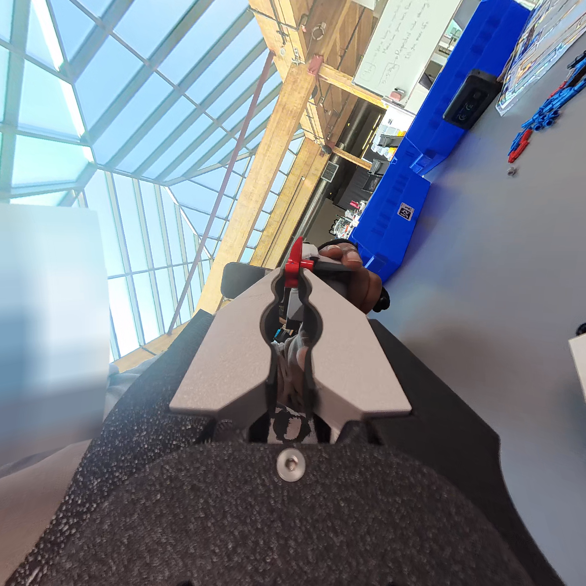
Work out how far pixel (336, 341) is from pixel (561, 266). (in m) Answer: 0.15
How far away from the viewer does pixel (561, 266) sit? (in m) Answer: 0.14
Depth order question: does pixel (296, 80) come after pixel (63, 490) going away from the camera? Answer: yep
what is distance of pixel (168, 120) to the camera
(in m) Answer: 4.84
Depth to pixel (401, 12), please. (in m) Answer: 2.22
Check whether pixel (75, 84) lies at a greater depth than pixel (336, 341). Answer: yep
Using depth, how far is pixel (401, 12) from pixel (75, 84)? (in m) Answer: 4.21
